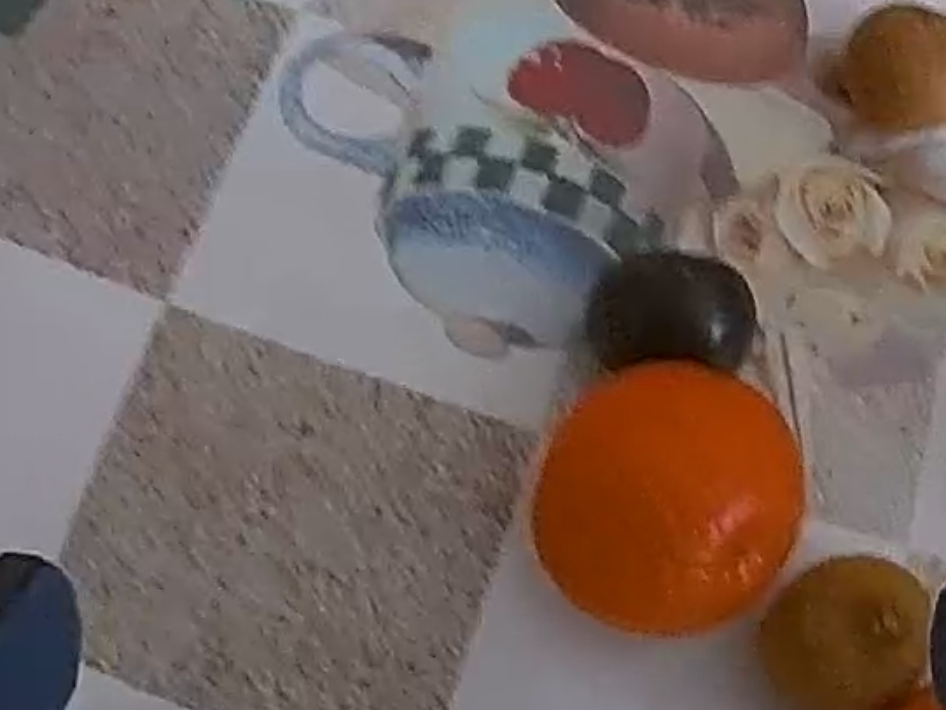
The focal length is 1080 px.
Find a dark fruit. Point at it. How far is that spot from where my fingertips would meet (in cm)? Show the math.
Where the fingertips would meet: pixel (493, 533), depth ≈ 13.1 cm
Dark fruit: pixel (656, 305), depth ≈ 16.1 cm
Ahead = object depth − fingertip depth = 16.1 − 13.1 = 3.0 cm
Right of the fingertips ≈ 2.5 cm
Down from the fingertips ≈ -2.7 cm
Straight-line distance = √(ahead² + right² + down²) = √(3.0² + 2.5² + (-2.7)²) = 4.7 cm
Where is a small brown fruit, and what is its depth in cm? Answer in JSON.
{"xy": [841, 644], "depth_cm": 14.3}
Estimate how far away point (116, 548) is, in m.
0.161
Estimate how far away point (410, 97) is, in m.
0.194
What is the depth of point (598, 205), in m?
0.189
